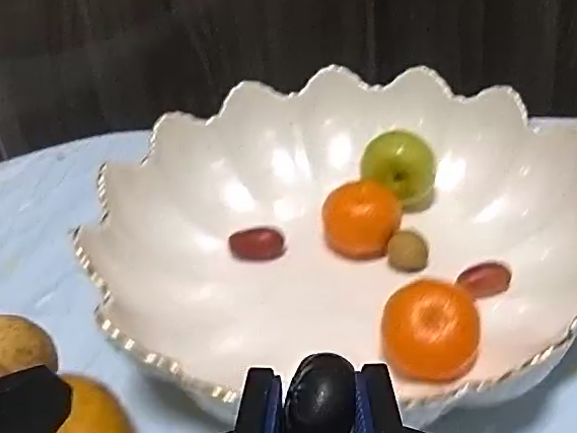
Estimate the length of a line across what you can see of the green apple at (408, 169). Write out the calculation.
True size ≈ 4.8 cm
Edge pixels: (369, 142), (433, 187)
Size in the image = √((433 - 369)² + (187 - 142)²) = 78 px
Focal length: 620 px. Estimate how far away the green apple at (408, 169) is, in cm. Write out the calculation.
Depth = focal length × true size / size in the image = 620 × 4.8 / 78 = 38.2 cm
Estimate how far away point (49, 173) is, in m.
0.476
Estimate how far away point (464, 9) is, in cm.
58.1
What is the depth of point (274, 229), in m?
0.361
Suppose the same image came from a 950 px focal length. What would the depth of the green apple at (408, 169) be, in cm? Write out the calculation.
Depth = focal length × true size / size in the image = 950 × 4.8 / 78 = 58.5 cm
